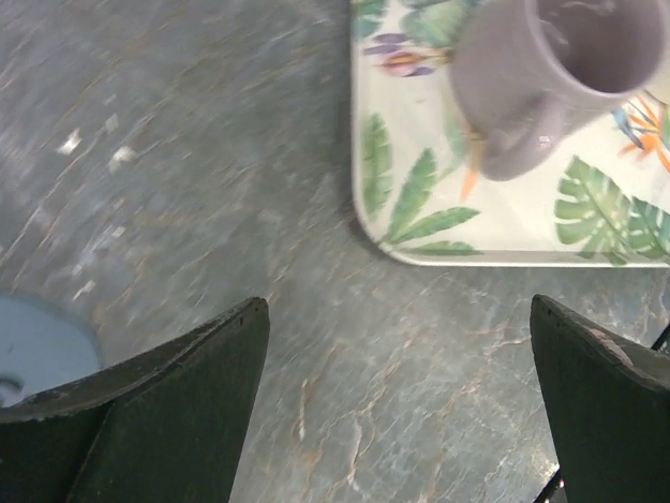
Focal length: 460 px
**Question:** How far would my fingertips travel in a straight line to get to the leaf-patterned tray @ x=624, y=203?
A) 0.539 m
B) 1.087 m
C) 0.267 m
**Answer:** C

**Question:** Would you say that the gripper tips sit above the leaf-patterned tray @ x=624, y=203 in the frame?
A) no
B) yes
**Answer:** A

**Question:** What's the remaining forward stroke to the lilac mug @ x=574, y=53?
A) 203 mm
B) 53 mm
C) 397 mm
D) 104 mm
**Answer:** A

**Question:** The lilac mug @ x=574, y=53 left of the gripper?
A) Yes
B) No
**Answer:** B

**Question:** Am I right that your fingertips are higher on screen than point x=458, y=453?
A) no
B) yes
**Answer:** B

